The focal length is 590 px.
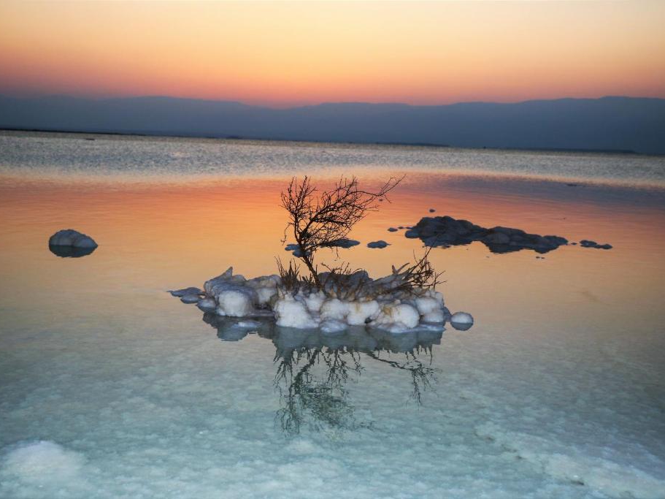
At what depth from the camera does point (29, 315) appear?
9015 millimetres

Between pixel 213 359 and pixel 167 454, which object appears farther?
pixel 213 359

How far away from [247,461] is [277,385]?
1.76 m

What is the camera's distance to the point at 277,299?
9787 millimetres

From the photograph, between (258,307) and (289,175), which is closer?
(258,307)

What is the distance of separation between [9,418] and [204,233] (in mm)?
11254

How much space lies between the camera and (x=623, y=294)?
11863 mm

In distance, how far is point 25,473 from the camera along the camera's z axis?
5.03 meters

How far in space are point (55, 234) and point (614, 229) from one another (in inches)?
725

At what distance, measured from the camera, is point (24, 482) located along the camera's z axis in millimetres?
4909

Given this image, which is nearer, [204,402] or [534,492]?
[534,492]

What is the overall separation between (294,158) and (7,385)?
73.6m

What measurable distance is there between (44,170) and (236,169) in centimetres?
1598

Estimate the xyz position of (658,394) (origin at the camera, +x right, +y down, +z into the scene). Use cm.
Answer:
(397, 177, 716)

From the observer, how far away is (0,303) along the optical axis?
9505 millimetres

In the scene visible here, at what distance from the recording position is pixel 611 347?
8.77 metres

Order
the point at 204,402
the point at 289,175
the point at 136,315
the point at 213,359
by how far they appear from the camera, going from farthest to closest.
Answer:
the point at 289,175 > the point at 136,315 > the point at 213,359 > the point at 204,402

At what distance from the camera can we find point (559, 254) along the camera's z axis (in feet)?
52.6

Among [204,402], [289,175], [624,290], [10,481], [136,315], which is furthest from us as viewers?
[289,175]

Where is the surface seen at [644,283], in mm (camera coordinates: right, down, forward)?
(6901, 741, 12951)

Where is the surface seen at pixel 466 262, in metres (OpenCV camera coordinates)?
(3.29, 0.32, 14.37)

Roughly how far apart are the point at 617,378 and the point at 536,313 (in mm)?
2823

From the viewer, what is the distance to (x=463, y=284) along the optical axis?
40.0ft
